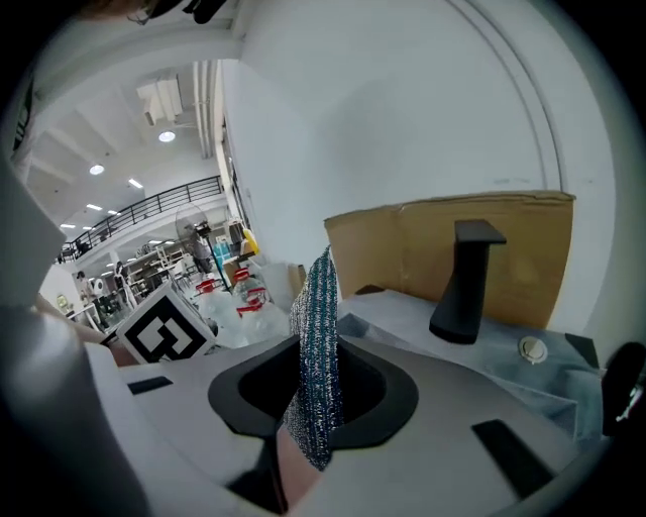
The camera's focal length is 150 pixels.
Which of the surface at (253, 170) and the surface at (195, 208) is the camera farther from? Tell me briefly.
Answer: The surface at (195, 208) is further away.
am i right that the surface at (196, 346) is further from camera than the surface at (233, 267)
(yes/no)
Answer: no
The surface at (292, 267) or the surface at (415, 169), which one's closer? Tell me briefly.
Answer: The surface at (415, 169) is nearer.
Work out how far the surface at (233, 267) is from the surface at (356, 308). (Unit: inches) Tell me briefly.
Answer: Roughly 86.4 in.
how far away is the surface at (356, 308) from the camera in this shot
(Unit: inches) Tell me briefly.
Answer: That's 12.8 in.
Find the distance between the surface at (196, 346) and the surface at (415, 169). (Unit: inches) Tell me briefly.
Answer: I'd say 16.1 in.
